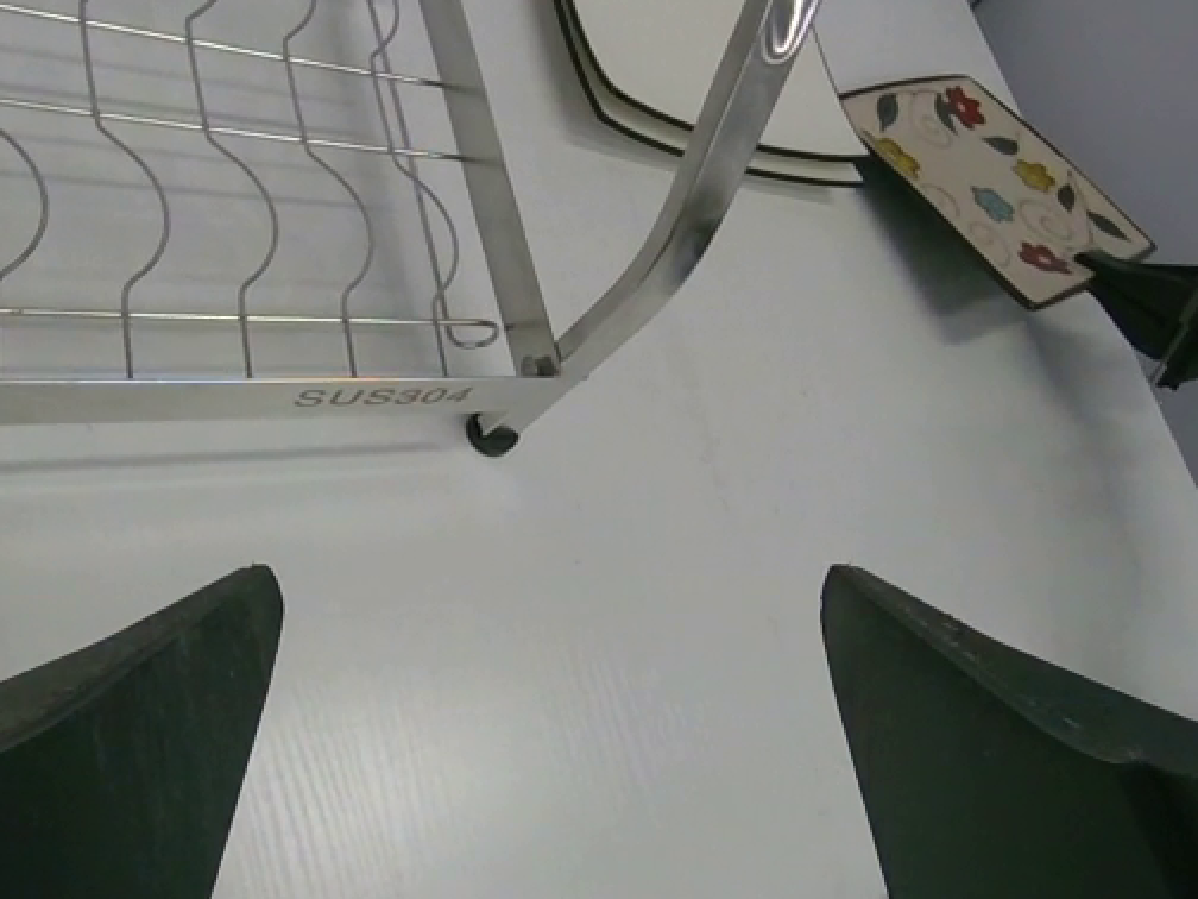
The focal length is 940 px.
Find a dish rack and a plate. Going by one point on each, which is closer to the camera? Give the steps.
Dish rack: pixel (141, 153), depth: about 38.0 cm
Plate: pixel (944, 134), depth: about 69.3 cm
Compare the depths: 38.0 < 69.3
Closer: dish rack
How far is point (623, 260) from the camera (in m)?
0.498
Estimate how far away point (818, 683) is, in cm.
46.4
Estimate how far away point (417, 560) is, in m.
0.379
